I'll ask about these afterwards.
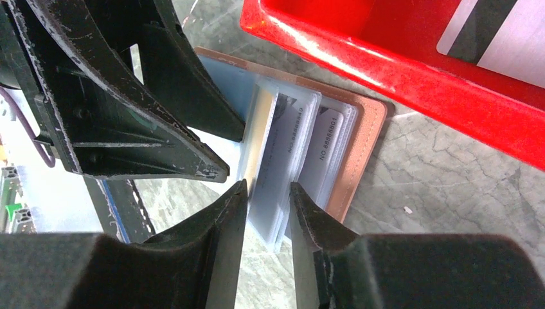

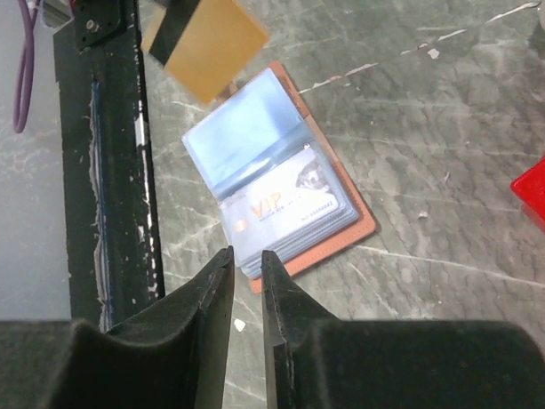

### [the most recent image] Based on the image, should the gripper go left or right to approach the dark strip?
left

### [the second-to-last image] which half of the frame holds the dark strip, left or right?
right

